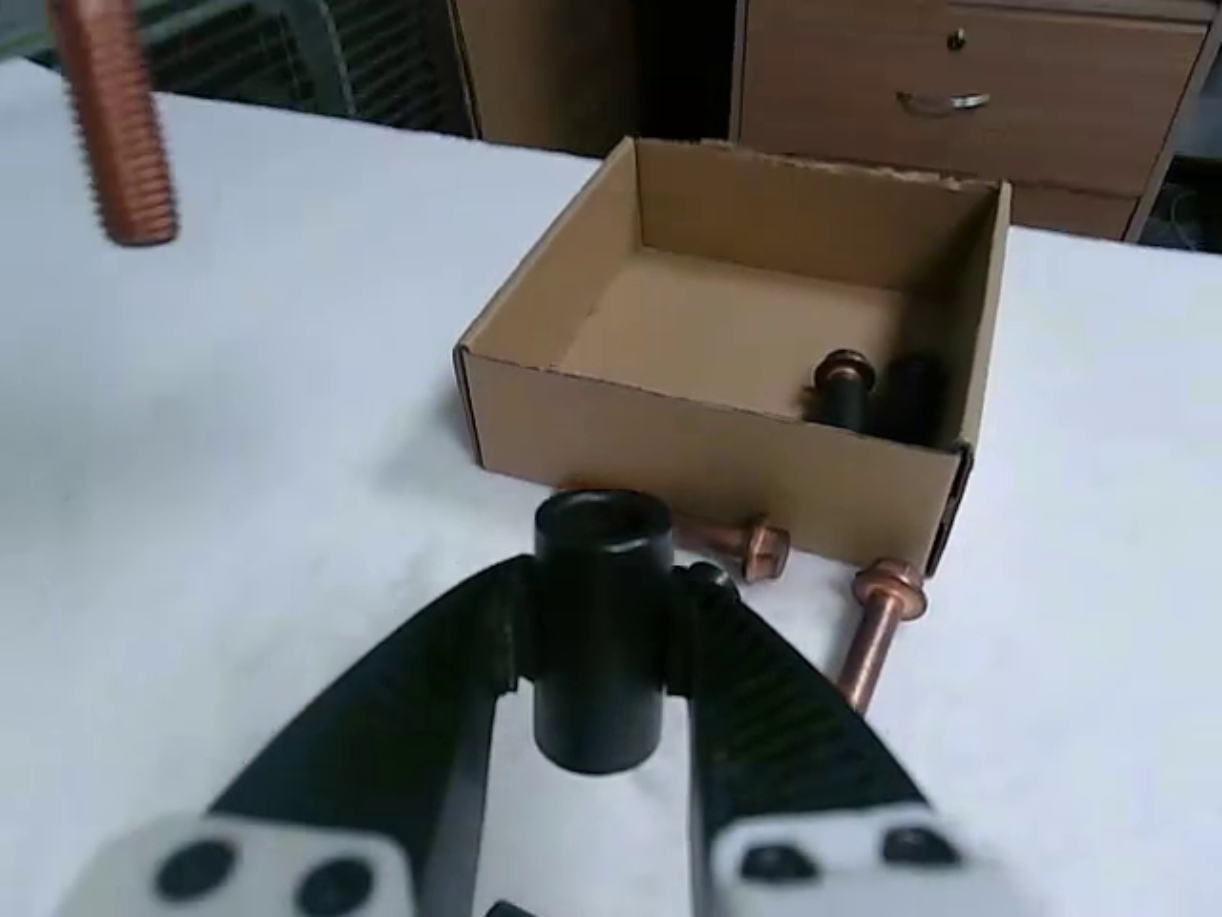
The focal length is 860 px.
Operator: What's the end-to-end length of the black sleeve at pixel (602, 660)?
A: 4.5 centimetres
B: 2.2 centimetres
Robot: A
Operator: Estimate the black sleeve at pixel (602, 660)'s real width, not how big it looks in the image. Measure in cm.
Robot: 2.1 centimetres
